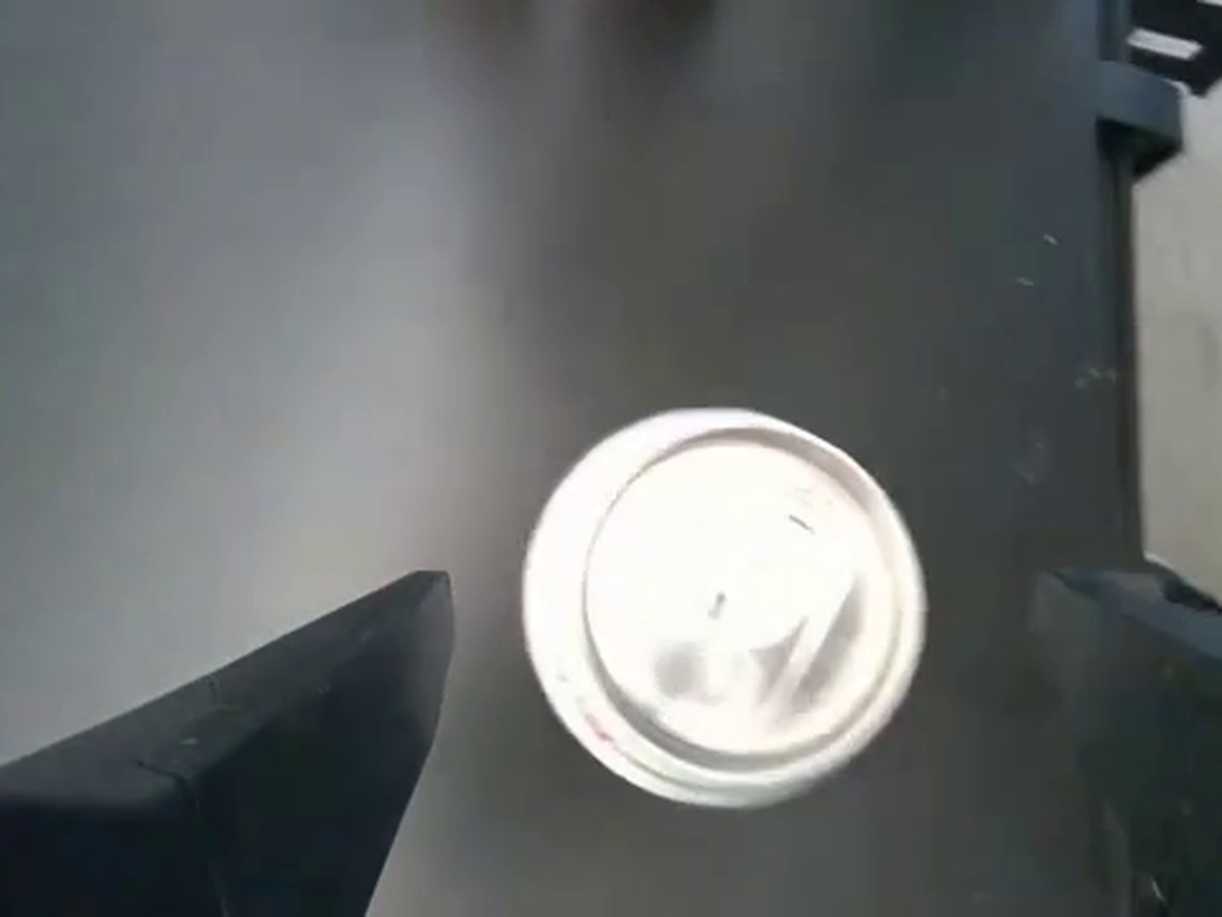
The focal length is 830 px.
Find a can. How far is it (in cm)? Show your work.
Position in the image: (726, 610)
Edge pixels: (578, 462), (862, 747)
Size in the image = sqrt((862 - 578)**2 + (747 - 462)**2) = 402 px
Actual size ~ 6.4 cm
Depth = focal length * actual size / size in the image = 830 * 6.4 / 402 = 13.2 cm
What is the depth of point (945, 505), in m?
0.27
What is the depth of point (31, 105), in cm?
24.1
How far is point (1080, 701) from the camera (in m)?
0.09
